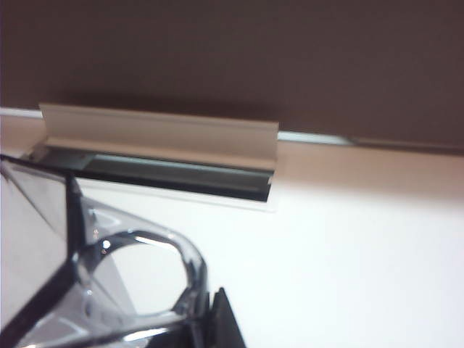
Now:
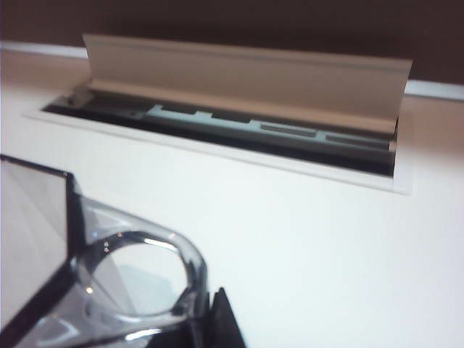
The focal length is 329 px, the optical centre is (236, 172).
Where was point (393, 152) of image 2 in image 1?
[269, 184]
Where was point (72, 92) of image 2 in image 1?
[32, 150]
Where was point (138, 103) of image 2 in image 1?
[86, 156]
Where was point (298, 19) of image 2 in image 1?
[203, 93]
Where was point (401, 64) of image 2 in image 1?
[271, 125]
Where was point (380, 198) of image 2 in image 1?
[254, 216]
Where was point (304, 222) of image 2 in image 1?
[204, 237]
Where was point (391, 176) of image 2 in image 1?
[263, 201]
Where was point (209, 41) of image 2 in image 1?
[141, 106]
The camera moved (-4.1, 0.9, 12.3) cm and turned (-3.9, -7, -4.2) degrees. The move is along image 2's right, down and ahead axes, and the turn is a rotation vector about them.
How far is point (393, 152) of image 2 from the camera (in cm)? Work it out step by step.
In image 1: (269, 184)
Lens distortion: small
Without the rotation = (269, 184) rotated by (3.9, 7, 4.2) degrees = (310, 166)
Parallax in x = 310 - 393 = -83 px
Pixels from centre = 310 - 236 = 74 px
Depth = (focal length × move right - pixels from centre × move ahead) / parallax = (329 × (-4.1) - 74 × 12.3) / (-83) = (-1348.9 - 910.2) / (-83) = -2259.1 / (-83) = 27.2 cm
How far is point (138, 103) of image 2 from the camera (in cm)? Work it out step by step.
In image 1: (86, 156)
Lens distortion: small
Without the rotation = (86, 156) rotated by (3.9, 7, 4.2) degrees = (134, 126)
Parallax in y = 126 - 103 = 23 px
Pixels from centre = 126 - 172 = -46 px
Depth = (focal length × move down - pixels from centre × move ahead) / parallax = (329 × 0.9 - (-46) × 12.3) / 23 = (296.1 - (-565.8)) / 23 = 861.9 / 23 = 37.5 cm
